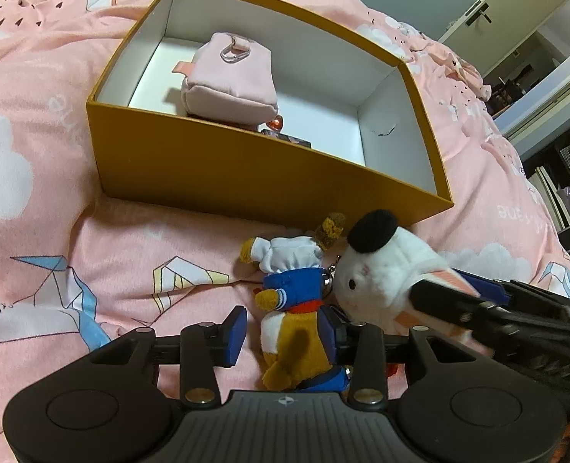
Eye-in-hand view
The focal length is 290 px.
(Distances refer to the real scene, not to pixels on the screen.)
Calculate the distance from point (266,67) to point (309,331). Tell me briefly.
About 23.9 centimeters, straight-line.
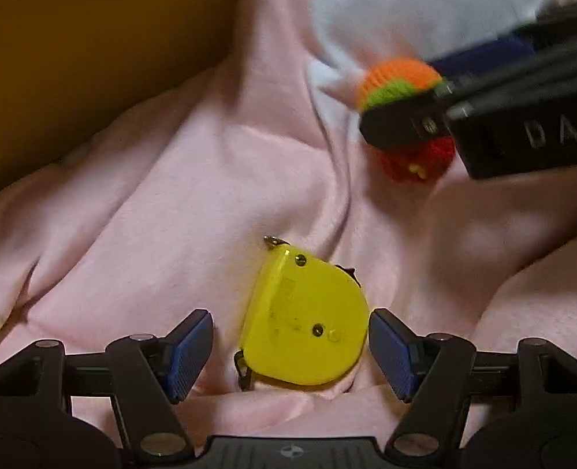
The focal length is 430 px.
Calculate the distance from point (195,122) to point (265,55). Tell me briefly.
About 4.6 centimeters, straight-line.
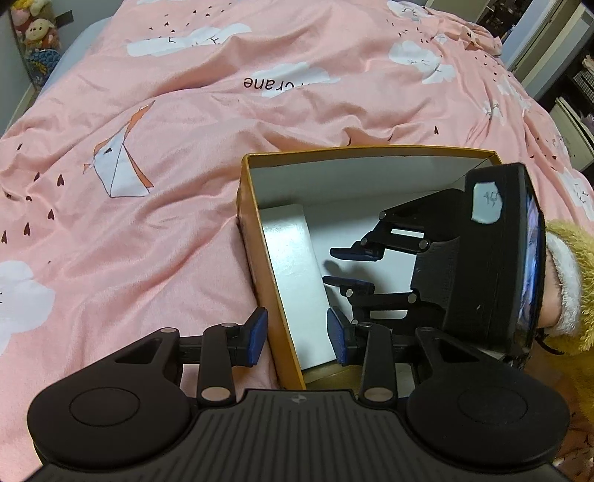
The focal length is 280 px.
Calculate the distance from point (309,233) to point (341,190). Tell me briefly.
About 4.7 centimeters, straight-line.
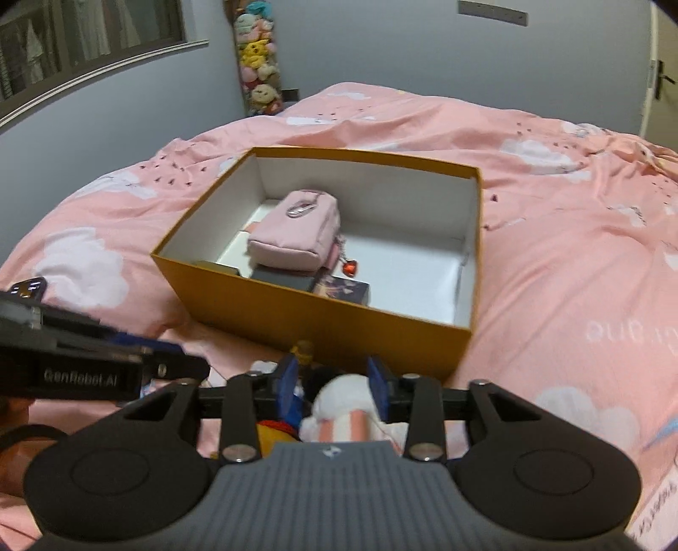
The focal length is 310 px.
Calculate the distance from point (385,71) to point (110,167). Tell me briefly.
About 144.3 centimeters, straight-line.
